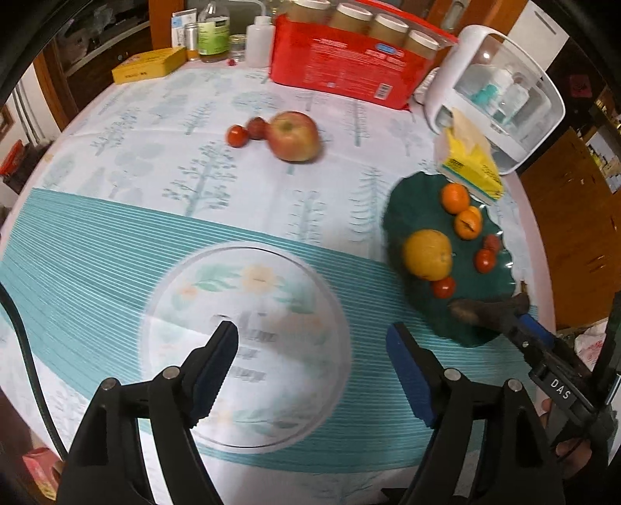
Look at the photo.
1. Give me the difference in range between the surface at x=433, y=209 and the surface at x=411, y=345, the first being farther.
~206 mm
2. Straight-line distance, the surface at x=389, y=401 to the surface at x=433, y=209?
~254 mm
3. Which is nearer in depth, the surface at x=389, y=401 or the surface at x=254, y=80?
the surface at x=389, y=401
4. How far from the camera would you say the surface at x=461, y=91 is?
~316 mm
5. What's the camera depth reading for the surface at x=333, y=377?
~203 mm
6. In this picture, how far from the camera is the surface at x=200, y=173?
~256 mm
7. how far away is the surface at x=200, y=173 from the surface at x=461, y=91
~507 mm
